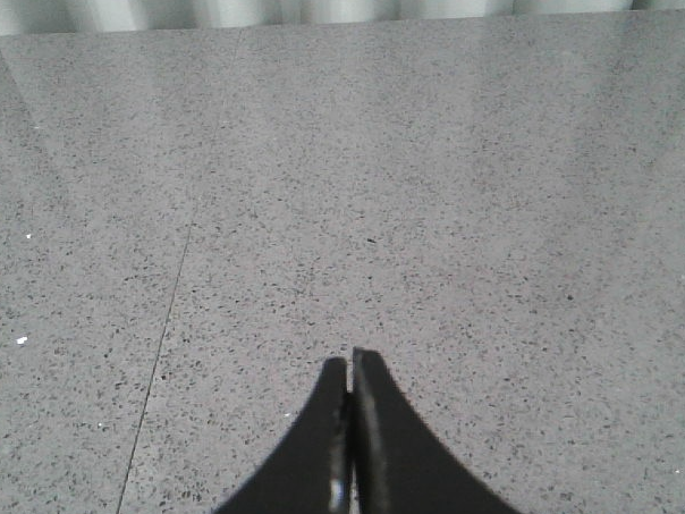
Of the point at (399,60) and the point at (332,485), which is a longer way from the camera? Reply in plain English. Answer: Looks like the point at (399,60).
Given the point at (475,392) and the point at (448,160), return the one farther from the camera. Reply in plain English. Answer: I think the point at (448,160).
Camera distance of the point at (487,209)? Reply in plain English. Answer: 39.0 cm, roughly.
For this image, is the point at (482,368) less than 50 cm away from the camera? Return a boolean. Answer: true
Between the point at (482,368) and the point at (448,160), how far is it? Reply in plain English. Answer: roughly 19.0 cm
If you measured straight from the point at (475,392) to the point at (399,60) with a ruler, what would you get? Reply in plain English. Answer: ~37.7 cm
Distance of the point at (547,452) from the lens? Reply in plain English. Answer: Its depth is about 26.5 cm.
